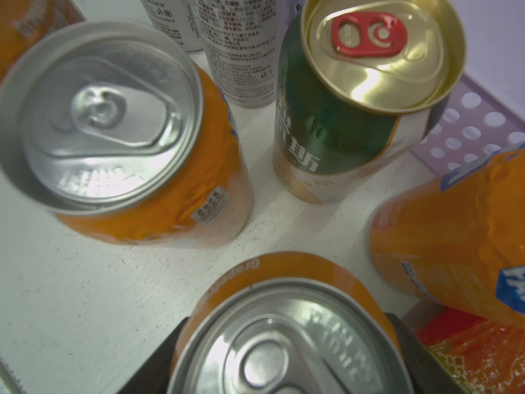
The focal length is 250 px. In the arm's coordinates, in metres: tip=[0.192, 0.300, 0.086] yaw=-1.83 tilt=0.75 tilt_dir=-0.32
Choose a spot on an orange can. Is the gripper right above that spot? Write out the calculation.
Orange can: pixel (492, 242)
Going straight down, the gripper lands at: (269, 295)
Gap right in the image: about 0.065 m
Gap up in the image: about 0.028 m
Image right, in the arm's axes = (cos(yaw), sin(yaw)) = (cos(-1.83), sin(-1.83)) = (-0.256, -0.967)
Image up, in the arm's axes = (-sin(yaw), cos(yaw)) = (0.967, -0.256)
Move = gap right * image right + gap up * image up = 0.065 * (-0.256, -0.967) + 0.028 * (0.967, -0.256) = (0.010, -0.070) m
New position = tip + move = (0.192, 0.300) + (0.010, -0.070) = (0.202, 0.230) m
Length of the move = sqrt(0.010^2 + (-0.070)^2) = 0.071 m
Lined up (within 0.02 m)? 0.071 >= 0.02, so no
